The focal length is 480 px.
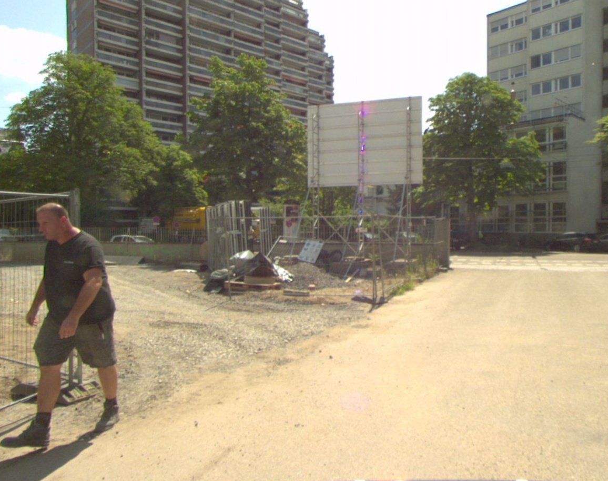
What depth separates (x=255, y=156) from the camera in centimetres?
2529

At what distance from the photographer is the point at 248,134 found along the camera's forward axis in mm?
25439

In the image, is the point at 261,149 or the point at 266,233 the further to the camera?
the point at 261,149

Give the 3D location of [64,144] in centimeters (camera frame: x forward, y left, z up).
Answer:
(3235, 1475, 603)

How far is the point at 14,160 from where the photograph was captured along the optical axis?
3306 cm

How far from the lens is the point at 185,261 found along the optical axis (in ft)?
79.5

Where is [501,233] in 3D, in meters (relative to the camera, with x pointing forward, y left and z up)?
(43.77, -19.13, 0.67)

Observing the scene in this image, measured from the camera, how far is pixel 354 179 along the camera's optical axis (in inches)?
788

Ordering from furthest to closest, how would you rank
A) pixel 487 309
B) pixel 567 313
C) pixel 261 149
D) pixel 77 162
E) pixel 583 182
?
pixel 583 182 → pixel 77 162 → pixel 261 149 → pixel 487 309 → pixel 567 313

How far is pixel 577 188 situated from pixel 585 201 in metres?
2.09

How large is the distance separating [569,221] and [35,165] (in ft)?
133

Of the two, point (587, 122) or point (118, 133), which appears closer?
point (118, 133)

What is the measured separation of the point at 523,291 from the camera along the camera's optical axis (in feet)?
39.8

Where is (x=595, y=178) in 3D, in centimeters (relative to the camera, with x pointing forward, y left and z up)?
(4336, -2851, 604)

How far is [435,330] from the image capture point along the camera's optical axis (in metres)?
7.99

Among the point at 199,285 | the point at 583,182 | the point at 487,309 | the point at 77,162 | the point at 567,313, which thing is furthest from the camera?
the point at 583,182

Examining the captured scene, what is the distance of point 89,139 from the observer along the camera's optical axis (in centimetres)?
3563

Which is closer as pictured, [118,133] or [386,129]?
[386,129]

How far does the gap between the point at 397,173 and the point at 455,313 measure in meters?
10.6

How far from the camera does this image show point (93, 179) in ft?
110

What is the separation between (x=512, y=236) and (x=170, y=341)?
41681mm

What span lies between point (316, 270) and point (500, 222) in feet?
117

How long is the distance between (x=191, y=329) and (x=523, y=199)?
4191cm
